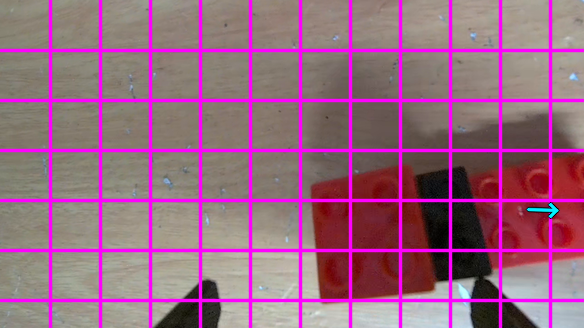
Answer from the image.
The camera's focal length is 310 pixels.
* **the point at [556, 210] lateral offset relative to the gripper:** right by 8 cm
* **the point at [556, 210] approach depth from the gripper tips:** 2 cm
